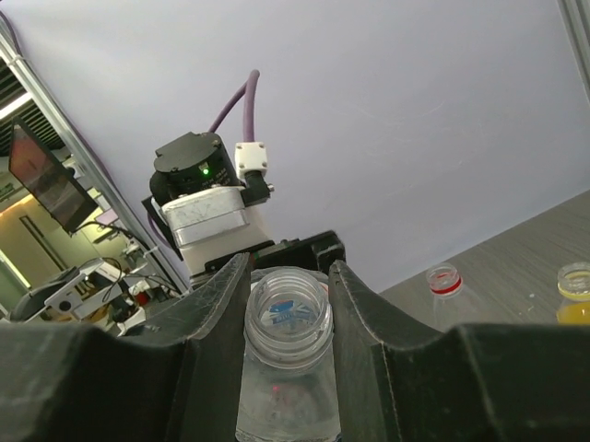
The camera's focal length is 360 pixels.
Find the distance between the spot at [165, 40] and the camera.
a. 736 millimeters
b. 298 millimeters
c. 469 millimeters
d. 190 millimeters
Answer:
a
camera to the spot at [80, 126] longer than camera to the spot at [508, 397]?
a. Yes
b. No
Answer:
a
300 millimeters: is the spot at [361, 78] farther than that from the camera?
a. No
b. Yes
Answer:
b
Which of the two, the spot at [410, 172] or the spot at [222, 173], is further from the camera?
a. the spot at [222, 173]
b. the spot at [410, 172]
Answer:
b
